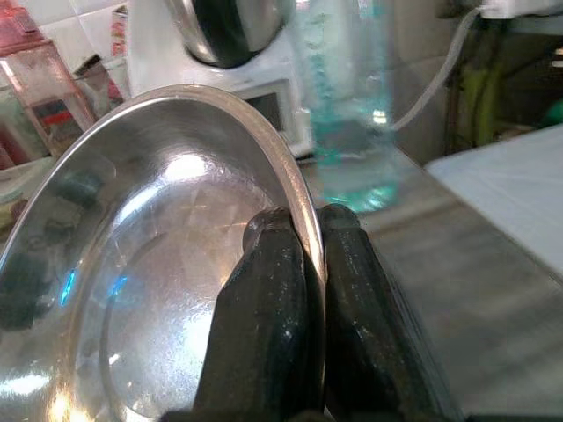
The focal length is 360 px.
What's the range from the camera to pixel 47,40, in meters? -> 0.447 m.
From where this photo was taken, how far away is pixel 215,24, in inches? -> 15.3 in.
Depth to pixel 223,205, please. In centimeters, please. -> 14.3 cm.
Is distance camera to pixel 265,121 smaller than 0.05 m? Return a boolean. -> False
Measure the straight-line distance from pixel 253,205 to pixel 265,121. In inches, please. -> 1.6 in.
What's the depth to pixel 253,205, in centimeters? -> 13.3 cm.
